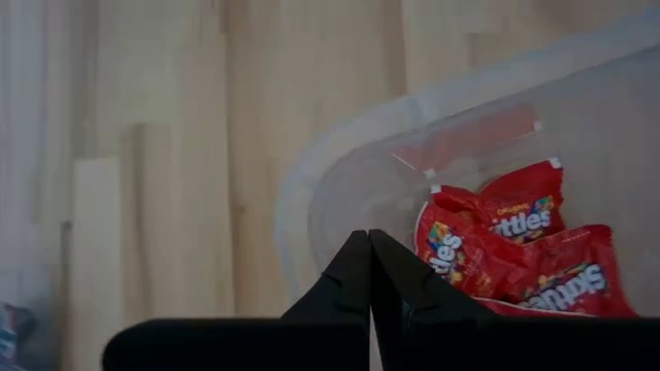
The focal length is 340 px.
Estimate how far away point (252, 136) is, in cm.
25.6
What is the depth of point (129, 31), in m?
0.275
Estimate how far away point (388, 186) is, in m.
0.241
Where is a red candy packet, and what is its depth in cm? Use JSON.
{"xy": [514, 206], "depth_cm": 20.4}
